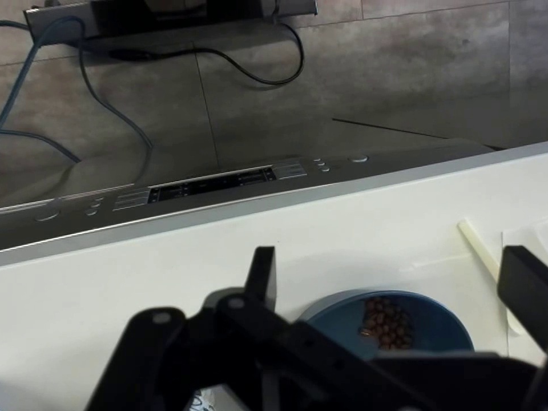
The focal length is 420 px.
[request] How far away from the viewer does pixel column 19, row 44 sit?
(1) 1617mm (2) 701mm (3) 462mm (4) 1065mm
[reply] (4)
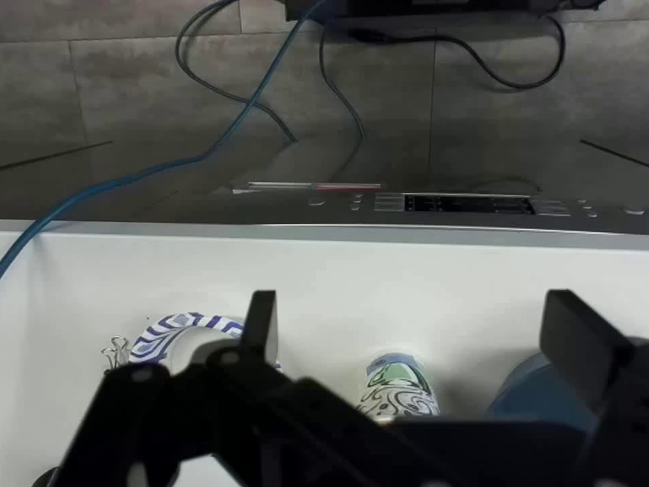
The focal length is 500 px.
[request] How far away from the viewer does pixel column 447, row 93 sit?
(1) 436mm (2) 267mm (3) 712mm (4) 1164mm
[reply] (4)
